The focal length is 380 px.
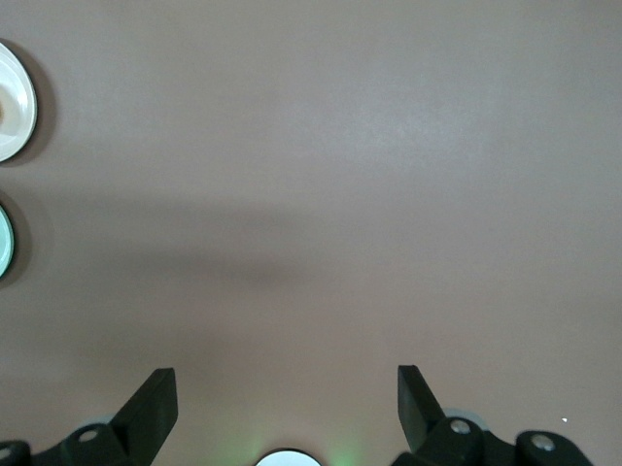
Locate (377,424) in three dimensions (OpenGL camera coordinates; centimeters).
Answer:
(11.5, -34.2, -67.2)

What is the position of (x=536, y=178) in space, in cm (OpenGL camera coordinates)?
(34.5, 8.7, -57.7)

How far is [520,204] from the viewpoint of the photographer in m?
0.586

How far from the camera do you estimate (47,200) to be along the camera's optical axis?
2.030 feet

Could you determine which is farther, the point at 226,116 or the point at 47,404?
the point at 47,404

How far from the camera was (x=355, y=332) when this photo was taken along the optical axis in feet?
2.097

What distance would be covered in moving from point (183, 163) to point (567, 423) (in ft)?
2.603

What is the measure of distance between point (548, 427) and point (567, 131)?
20.03 inches

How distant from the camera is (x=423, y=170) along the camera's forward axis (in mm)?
582

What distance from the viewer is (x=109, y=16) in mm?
558

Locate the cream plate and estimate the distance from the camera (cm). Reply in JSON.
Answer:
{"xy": [17, 102], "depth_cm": 58.3}

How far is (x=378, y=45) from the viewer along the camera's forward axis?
0.549 m

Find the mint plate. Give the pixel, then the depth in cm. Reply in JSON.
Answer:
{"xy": [5, 244], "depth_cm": 62.1}

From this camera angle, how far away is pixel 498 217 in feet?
1.940

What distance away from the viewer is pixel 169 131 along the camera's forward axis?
1.929ft

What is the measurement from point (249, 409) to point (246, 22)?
0.642 meters

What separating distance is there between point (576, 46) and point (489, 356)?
49.8cm

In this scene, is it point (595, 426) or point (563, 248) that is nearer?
point (563, 248)

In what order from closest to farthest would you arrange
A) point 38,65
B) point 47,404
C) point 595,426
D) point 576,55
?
point 576,55 < point 38,65 < point 595,426 < point 47,404
